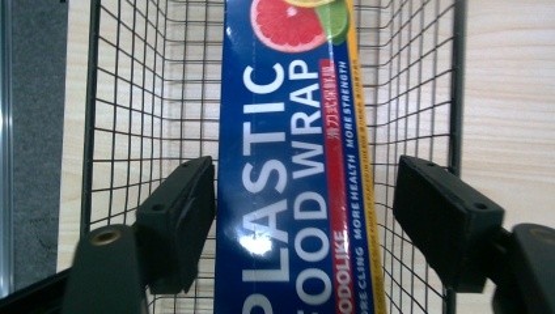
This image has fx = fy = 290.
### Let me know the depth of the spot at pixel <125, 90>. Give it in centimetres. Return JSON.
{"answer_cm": 18.4}

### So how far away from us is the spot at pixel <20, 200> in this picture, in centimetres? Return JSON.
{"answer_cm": 83.9}

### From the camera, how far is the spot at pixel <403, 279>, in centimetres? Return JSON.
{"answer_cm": 19.1}

